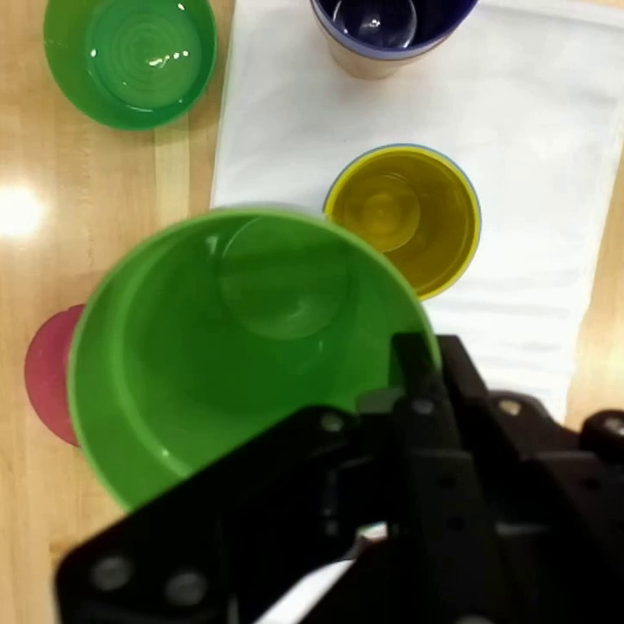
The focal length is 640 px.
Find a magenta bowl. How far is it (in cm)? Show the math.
Location: (53, 377)
Edge pixels: (50, 429), (55, 314)
Apparent size = √((55 - 50)² + (429 - 314)²) = 115 px
Actual size ≈ 9.4 cm
Depth = focal length × actual size / apparent size = 640 × 9.4 / 115 = 52.3 cm
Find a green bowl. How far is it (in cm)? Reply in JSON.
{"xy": [144, 64], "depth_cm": 48.3}
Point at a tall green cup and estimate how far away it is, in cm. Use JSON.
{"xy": [247, 364], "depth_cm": 24.8}
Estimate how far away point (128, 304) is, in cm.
19.7
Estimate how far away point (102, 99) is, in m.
0.481
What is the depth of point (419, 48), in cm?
32.0
